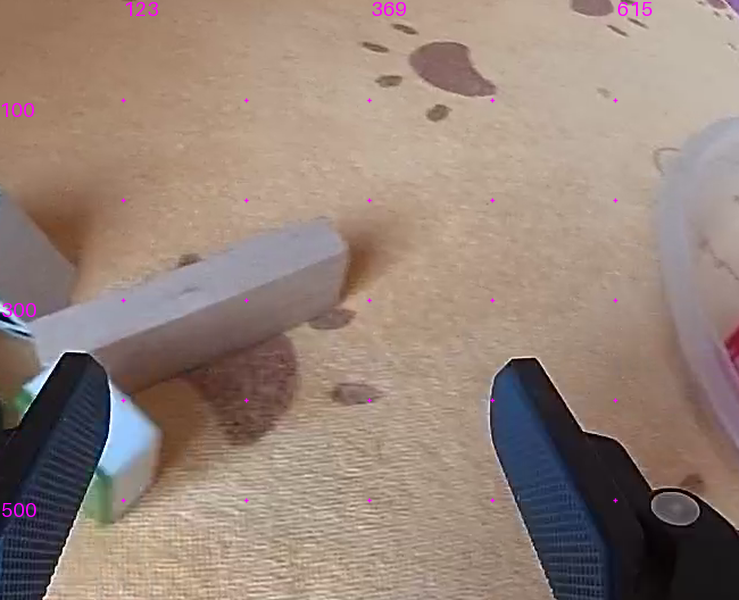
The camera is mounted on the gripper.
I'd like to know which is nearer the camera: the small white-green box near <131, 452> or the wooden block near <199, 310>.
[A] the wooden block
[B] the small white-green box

B

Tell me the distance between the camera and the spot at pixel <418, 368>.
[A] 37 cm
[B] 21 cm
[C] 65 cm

B

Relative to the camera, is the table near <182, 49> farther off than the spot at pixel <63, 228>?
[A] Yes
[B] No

A

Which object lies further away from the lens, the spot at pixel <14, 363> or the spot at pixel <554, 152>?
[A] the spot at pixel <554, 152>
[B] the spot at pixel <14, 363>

A

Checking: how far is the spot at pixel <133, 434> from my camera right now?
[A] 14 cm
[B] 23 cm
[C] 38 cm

A

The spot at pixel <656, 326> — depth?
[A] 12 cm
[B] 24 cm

B

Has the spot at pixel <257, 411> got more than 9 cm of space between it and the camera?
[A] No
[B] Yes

B

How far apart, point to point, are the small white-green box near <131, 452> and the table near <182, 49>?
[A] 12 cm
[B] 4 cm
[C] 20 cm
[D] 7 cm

C

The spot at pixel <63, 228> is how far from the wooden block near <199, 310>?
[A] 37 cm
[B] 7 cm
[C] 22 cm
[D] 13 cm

B

